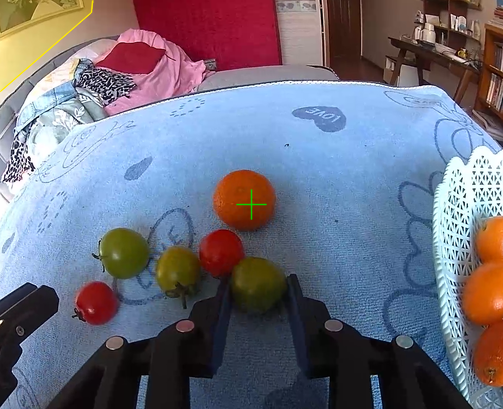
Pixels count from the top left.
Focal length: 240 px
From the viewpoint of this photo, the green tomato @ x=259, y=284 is 104 mm away.
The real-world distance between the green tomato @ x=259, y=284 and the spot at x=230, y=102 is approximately 304 mm.
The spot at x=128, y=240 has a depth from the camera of 132 mm.
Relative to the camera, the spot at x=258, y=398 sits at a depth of 85 mm.
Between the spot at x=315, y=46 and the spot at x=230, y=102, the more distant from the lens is the spot at x=315, y=46.
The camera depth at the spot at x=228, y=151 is 227 mm.
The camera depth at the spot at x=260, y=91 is 357 mm.
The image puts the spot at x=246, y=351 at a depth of 104 mm.
